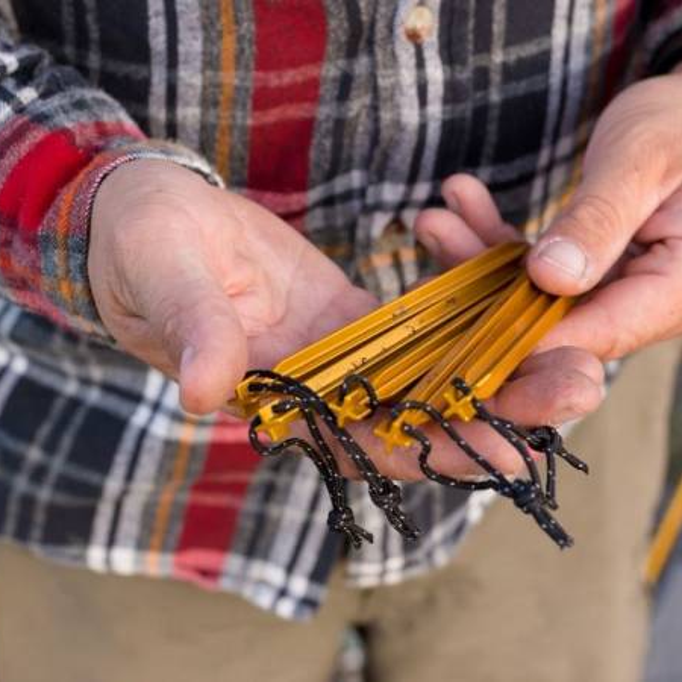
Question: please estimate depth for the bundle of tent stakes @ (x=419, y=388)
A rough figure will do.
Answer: 68 cm.

